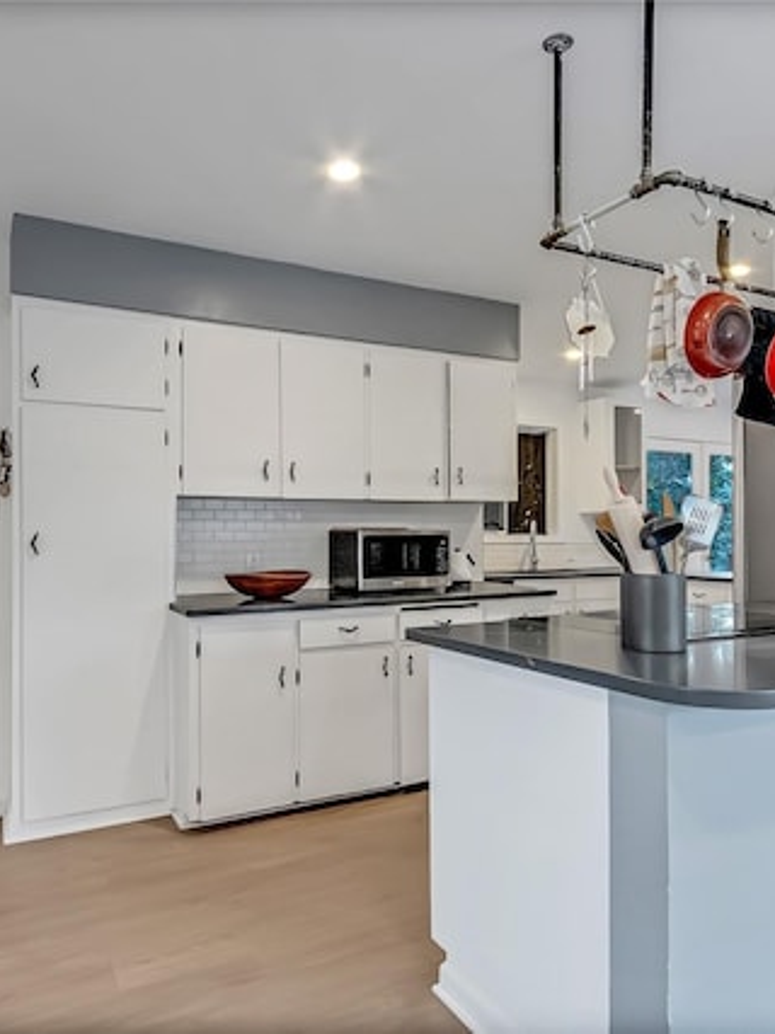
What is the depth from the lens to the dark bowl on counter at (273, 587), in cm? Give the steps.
Opposite edges: (225, 579), (311, 577)
Real size parallel to the image plane ~ 36.4 cm
Apparent size = sqrt((311 - 225)**2 + (579 - 577)**2) = 86 px
Focal length ~ 800 px
Distance = focal length * real size / apparent size = 800 * 36.4 / 86 = 338.6 cm
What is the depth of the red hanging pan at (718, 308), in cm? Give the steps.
Opposite edges: (730, 224), (686, 361)
Real size parallel to the image plane ~ 34.4 cm
Apparent size = sqrt((730 - 686)**2 + (361 - 224)**2) = 144 px
Distance = focal length * real size / apparent size = 800 * 34.4 / 144 = 191.1 cm
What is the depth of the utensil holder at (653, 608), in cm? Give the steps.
Opposite edges: (654, 573), (654, 654)
Real size parallel to the image plane ~ 16.4 cm
Apparent size = 654 - 573 = 81 px
Distance = focal length * real size / apparent size = 800 * 16.4 / 81 = 162.0 cm
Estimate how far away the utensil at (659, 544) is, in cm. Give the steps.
Opposite edges: (662, 516), (662, 573)
Real size parallel to the image plane ~ 11.6 cm
Apparent size = 573 - 516 = 57 px
Distance = focal length * real size / apparent size = 800 * 11.6 / 57 = 162.8 cm
